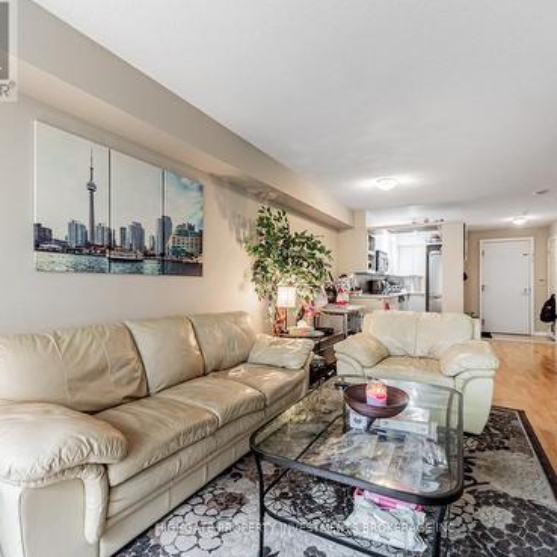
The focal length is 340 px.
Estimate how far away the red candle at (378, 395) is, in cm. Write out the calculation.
Edges: (376, 380), (376, 406)
Actual size ~ 13.4 cm
Size in the image = 406 - 380 = 26 px
Depth = focal length * actual size / size in the image = 340 * 13.4 / 26 = 175.2 cm
